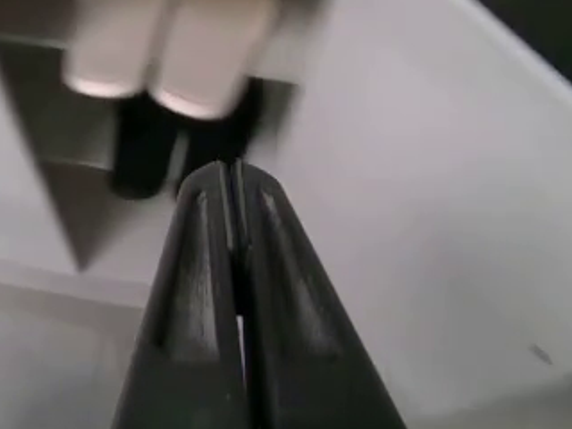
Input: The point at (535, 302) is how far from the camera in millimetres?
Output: 420
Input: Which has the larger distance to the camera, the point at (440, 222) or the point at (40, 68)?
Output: point at (40, 68)
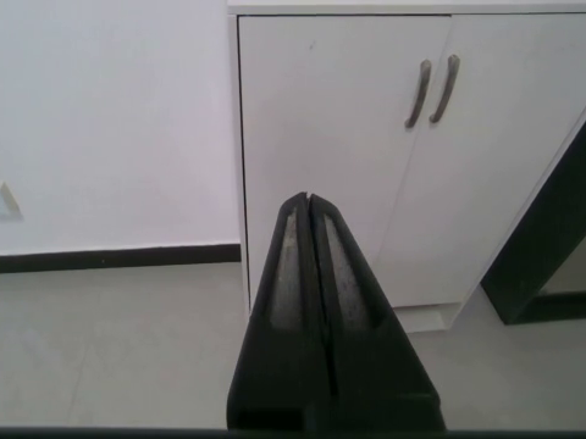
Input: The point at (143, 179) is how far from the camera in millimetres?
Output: 1031
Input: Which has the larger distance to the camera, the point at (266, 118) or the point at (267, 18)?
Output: point at (266, 118)
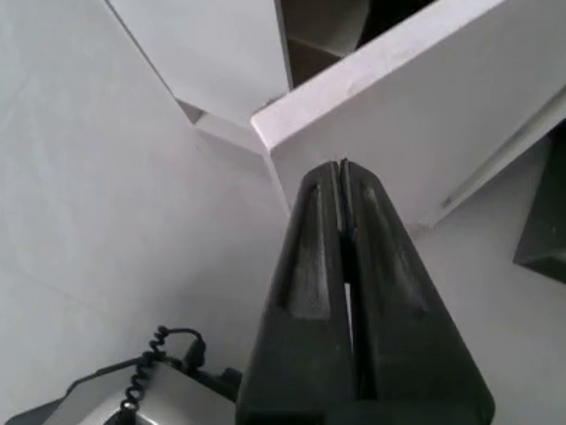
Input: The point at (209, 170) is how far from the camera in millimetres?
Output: 1064
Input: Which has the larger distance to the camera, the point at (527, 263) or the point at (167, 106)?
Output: point at (167, 106)
